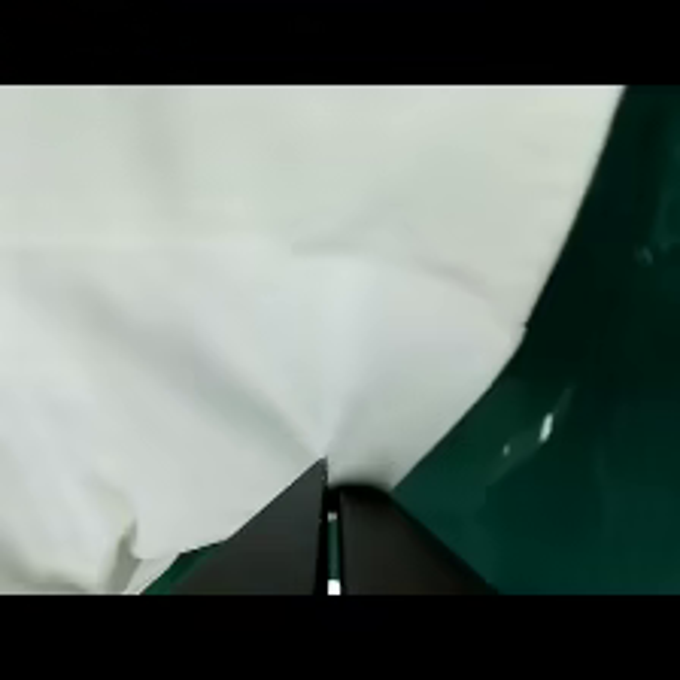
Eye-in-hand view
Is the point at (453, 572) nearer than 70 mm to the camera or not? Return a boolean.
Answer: False
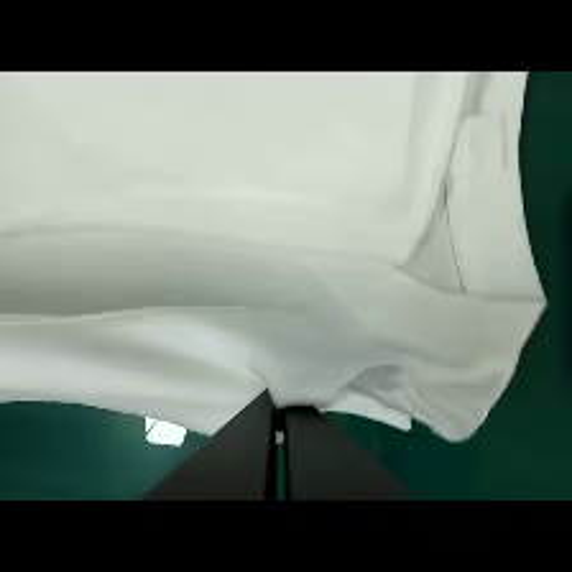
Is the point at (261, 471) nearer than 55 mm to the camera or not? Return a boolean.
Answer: False
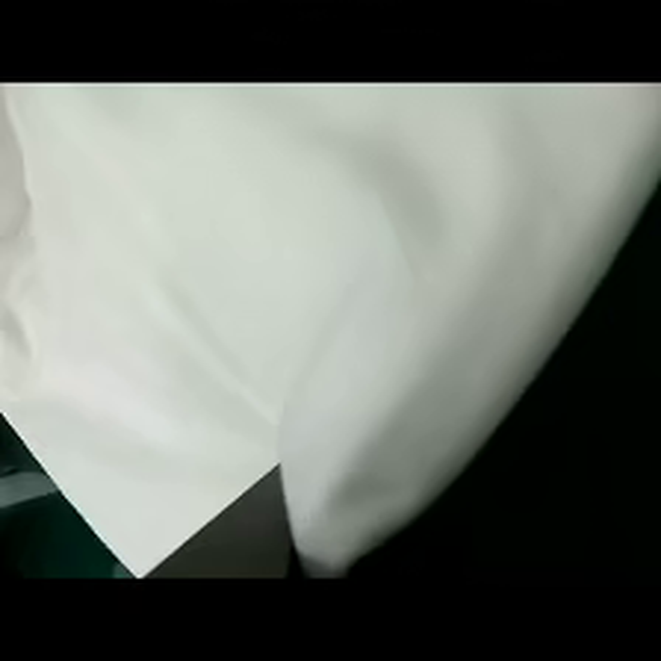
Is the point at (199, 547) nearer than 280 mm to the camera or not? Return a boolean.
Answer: True
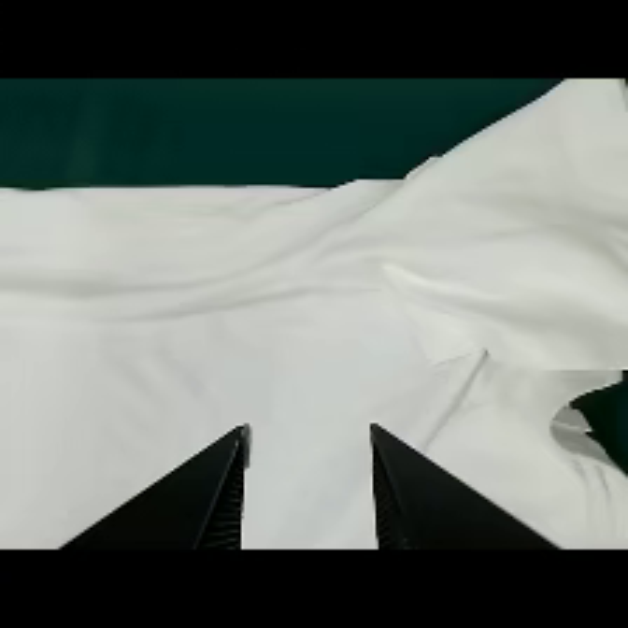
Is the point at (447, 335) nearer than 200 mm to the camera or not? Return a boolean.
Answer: False
